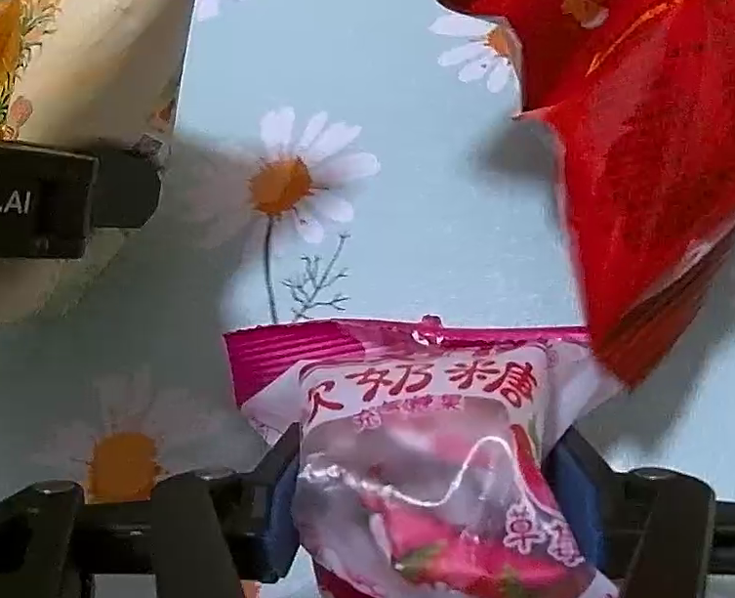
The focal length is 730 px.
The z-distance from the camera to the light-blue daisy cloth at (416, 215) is 0.212 meters.
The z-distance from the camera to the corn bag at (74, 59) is 0.153 meters.
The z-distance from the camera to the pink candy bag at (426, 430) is 0.112 meters.
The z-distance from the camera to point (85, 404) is 0.213 meters.
